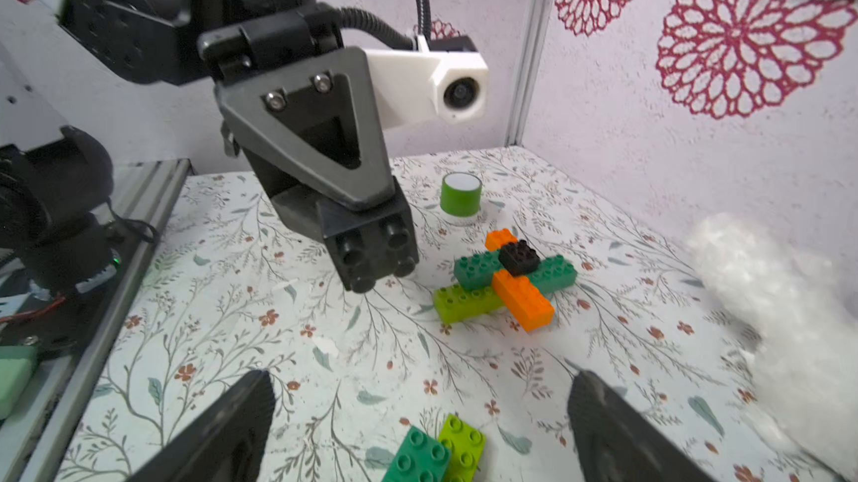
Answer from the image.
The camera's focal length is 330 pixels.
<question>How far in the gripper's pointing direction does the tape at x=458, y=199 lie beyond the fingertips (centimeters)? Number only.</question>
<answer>38.5</answer>
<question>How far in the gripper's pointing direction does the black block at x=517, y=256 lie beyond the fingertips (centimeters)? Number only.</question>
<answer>24.3</answer>
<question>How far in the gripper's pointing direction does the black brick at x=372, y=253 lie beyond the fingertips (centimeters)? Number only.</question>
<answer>3.6</answer>
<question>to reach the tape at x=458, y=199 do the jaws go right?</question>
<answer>Yes</answer>
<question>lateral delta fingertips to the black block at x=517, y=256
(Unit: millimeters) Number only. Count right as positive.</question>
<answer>104</answer>
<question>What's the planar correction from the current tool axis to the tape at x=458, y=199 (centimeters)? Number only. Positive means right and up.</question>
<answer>(5.1, -13.2)</answer>
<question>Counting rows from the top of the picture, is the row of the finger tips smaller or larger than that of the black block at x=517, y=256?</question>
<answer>Larger</answer>
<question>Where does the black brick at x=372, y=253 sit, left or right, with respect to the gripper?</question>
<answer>left</answer>
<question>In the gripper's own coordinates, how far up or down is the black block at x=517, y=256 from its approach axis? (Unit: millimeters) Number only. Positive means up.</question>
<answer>-127</answer>
